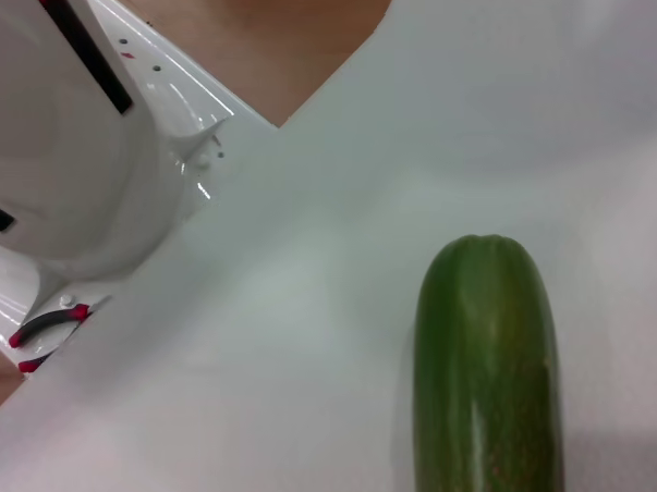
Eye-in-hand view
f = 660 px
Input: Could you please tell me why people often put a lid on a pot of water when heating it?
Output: A lid keeps the heat in, so the water boils sooner.
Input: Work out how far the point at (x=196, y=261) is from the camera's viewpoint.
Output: 23.3 cm
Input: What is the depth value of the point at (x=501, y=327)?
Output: 18.1 cm
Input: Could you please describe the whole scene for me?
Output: A dark green cucumber lies on a smooth, pale surface and runs out of the bottom of the view. In the upper left there is a glossy white object with black and red parts, including what look like plier handles. Patches of a brown surface can be seen beyond the pale one.
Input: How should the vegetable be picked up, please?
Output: Gently, gripping across its narrow sides.
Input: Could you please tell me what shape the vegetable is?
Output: It is long and roughly cylindrical, with a rounded end.
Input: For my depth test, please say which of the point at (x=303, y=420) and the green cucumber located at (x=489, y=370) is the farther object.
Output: the point at (x=303, y=420)
